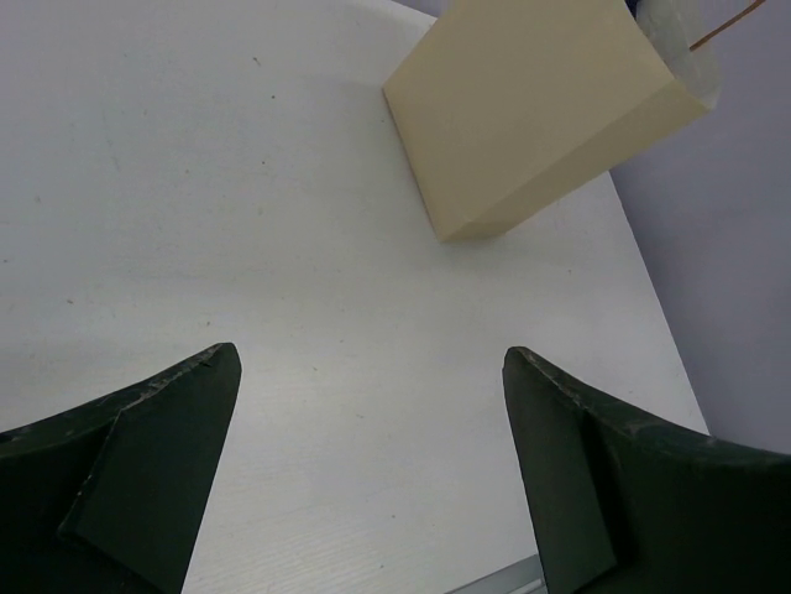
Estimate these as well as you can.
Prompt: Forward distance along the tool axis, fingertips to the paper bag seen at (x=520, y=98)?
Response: 0.331 metres

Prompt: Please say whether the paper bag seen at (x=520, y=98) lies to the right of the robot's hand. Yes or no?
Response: yes

